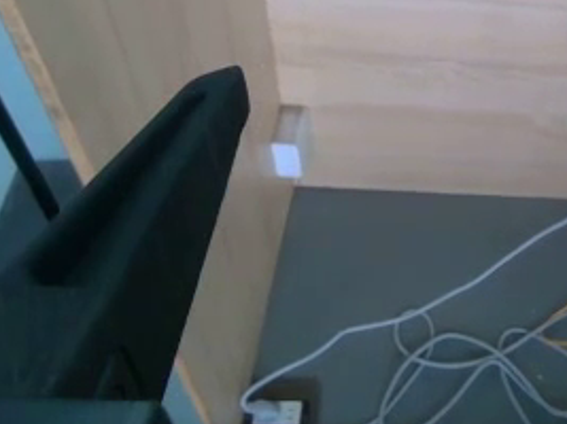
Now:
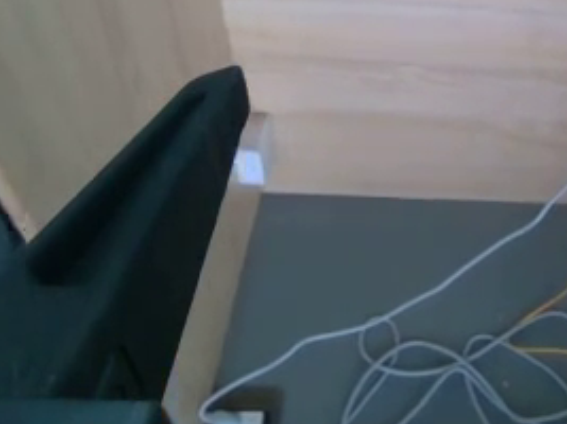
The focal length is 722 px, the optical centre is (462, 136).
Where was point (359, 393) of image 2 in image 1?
[396, 384]
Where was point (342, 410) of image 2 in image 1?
[380, 401]
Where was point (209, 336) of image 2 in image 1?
[249, 326]
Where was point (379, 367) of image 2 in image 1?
[414, 359]
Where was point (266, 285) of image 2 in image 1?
[302, 277]
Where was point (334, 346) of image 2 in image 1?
[370, 338]
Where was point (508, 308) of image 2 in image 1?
[541, 302]
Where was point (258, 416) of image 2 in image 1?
[296, 406]
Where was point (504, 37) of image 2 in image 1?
[543, 33]
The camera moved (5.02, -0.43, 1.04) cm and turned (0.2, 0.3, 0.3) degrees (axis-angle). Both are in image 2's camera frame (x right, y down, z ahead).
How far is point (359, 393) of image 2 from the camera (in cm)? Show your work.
Match in image 1: (396, 384)
Lens distortion: small
With the camera's turn undone = (396, 384) rotated by (-0.2, -0.3, -0.3) degrees = (393, 387)
Parallax in x = 393 - 359 = 34 px
Pixels from centre = 393 - 462 = -69 px
Depth = (focal length * move right - pixels from centre * move ahead) / parallax = (722 * 5.02 - (-69) * 1.04) / 34 = (3624.44 - (-71.76)) / 34 = 3696.2 / 34 = 108.7 cm
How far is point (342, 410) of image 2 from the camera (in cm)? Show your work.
Match in image 1: (380, 401)
Lens distortion: small
With the camera's turn undone = (380, 401) rotated by (-0.2, -0.3, -0.3) degrees = (377, 404)
Parallax in x = 377 - 342 = 35 px
Pixels from centre = 377 - 462 = -85 px
Depth = (focal length * move right - pixels from centre * move ahead) / parallax = (722 * 5.02 - (-85) * 1.04) / 35 = (3624.44 - (-88.4)) / 35 = 3712.84 / 35 = 106.1 cm
